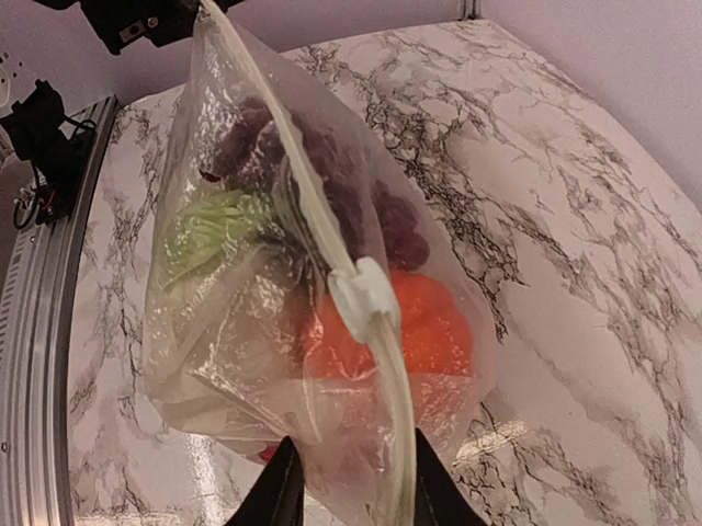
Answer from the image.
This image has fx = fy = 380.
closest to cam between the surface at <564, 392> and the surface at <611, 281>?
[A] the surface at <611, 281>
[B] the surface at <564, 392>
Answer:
[B] the surface at <564, 392>
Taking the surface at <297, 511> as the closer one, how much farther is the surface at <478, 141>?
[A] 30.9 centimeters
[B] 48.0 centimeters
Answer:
[A] 30.9 centimeters
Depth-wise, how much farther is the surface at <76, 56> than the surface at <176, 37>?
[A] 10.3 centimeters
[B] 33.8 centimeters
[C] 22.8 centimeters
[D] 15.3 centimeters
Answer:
[B] 33.8 centimeters
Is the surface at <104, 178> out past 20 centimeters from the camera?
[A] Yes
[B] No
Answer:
[A] Yes
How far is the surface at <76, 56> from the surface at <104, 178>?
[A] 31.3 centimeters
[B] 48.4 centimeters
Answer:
[A] 31.3 centimeters
